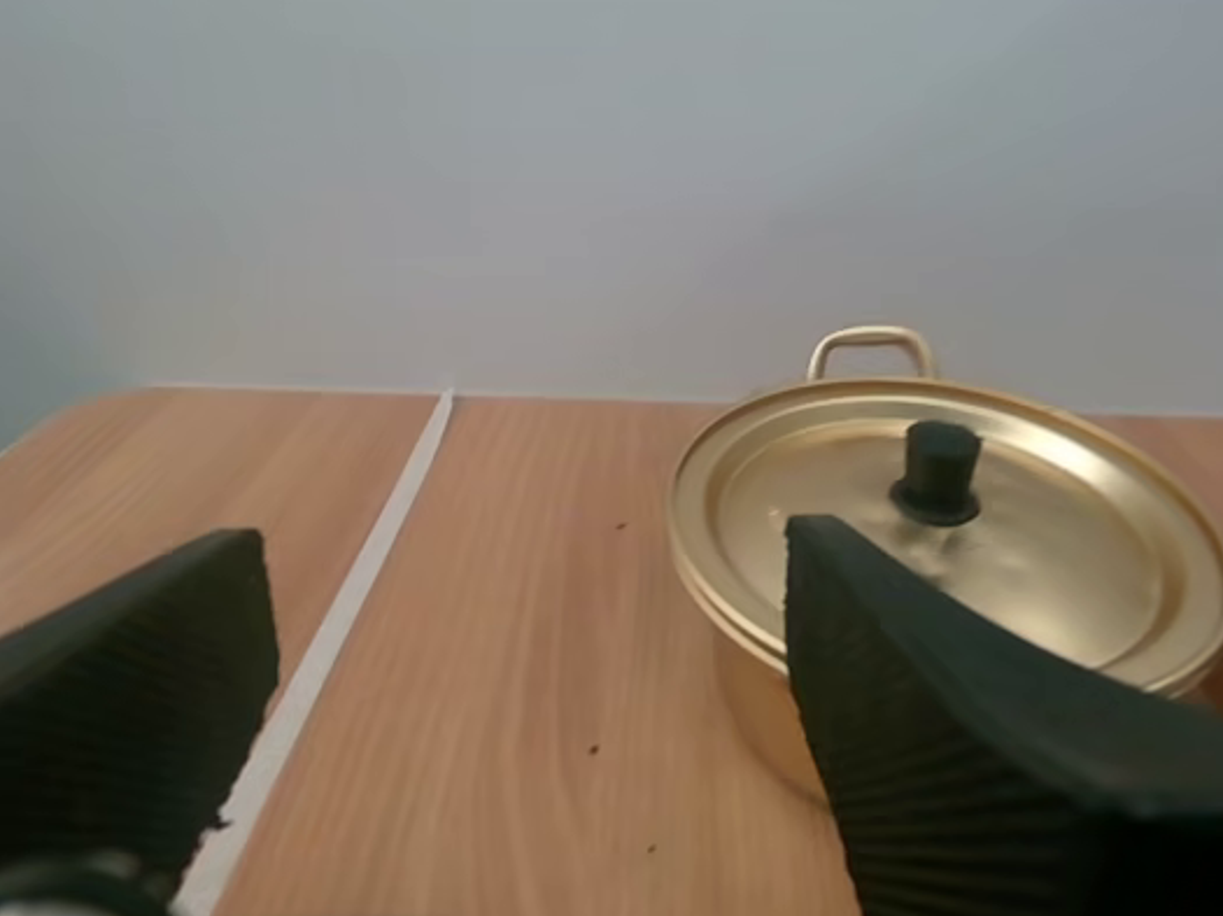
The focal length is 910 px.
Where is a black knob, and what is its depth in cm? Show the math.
Pixel: (942, 474)
Endpoints: (933, 525), (937, 420)
Apparent size = √((937 − 933)² + (525 − 420)²) = 105 px
Actual size ≈ 3.2 cm
Distance from the camera = focal length × actual size / apparent size = 910 × 3.2 / 105 = 27.7 cm
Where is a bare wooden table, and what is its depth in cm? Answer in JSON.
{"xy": [504, 744], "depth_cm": 29.7}
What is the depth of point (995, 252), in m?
0.460
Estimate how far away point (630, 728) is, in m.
0.304
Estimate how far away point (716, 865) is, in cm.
25.8
